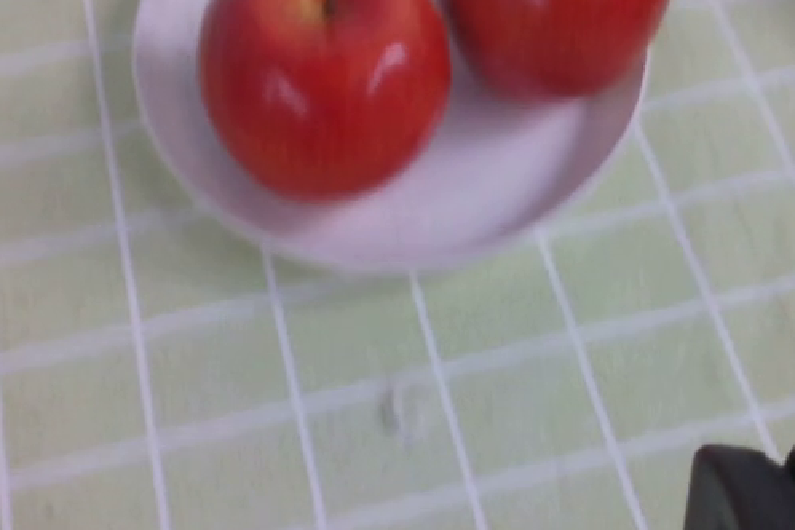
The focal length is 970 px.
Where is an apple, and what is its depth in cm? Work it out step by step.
Pixel: (326, 61)
Opposite edges: (211, 120), (437, 7)
Apparent size = sqrt((437 - 211)**2 + (120 - 7)**2) = 253 px
True size ~ 8.0 cm
Distance from the camera = focal length * true size / apparent size = 970 * 8.0 / 253 = 30.7 cm
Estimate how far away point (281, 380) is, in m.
0.33
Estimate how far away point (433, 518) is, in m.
0.31
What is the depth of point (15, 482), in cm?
31.4
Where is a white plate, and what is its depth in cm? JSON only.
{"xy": [503, 165], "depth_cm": 35.2}
